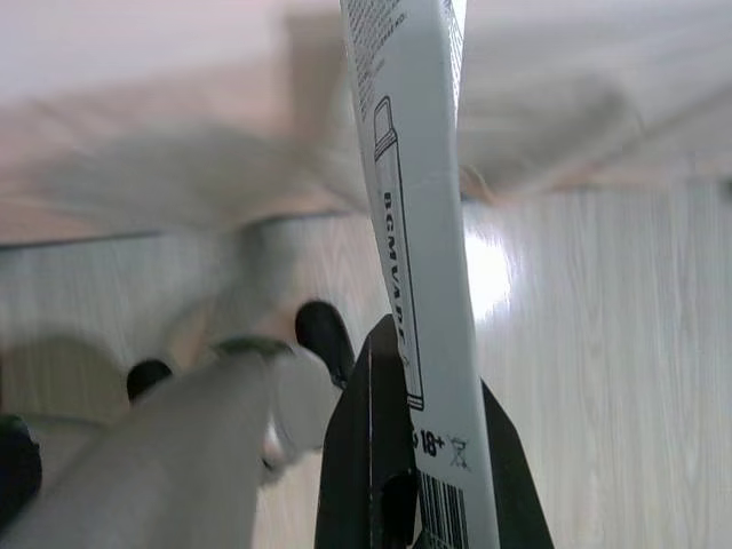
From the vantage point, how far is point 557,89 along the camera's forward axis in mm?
236

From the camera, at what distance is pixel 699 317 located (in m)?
0.65

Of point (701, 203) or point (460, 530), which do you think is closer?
point (460, 530)

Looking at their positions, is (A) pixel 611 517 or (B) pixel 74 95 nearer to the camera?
(B) pixel 74 95

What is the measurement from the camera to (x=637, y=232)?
64.8 centimetres

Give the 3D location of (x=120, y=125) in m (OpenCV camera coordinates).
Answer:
(-0.121, -0.070, 0.224)

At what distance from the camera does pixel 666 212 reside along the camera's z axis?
649 mm

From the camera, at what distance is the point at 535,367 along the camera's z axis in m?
0.64

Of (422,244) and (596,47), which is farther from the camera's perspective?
(596,47)

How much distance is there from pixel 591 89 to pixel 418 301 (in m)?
0.23

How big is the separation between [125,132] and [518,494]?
9.47 inches

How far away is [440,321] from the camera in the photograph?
5.9 cm

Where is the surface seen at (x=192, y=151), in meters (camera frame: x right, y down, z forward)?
(-0.099, -0.066, 0.259)

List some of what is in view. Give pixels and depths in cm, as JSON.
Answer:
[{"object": "slim white tube", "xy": [412, 229], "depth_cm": 6.2}]

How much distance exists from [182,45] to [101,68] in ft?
0.13

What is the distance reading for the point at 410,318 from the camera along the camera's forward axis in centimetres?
6.4

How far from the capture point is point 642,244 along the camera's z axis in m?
0.65

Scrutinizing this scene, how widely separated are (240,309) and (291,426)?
34.7 cm
